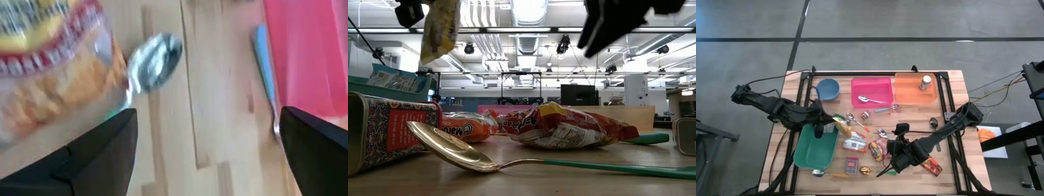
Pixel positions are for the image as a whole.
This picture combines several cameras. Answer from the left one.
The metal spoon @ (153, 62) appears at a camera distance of twenty-four centimetres.
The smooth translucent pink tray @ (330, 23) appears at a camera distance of forty-three centimetres.
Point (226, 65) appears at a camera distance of thirty centimetres.
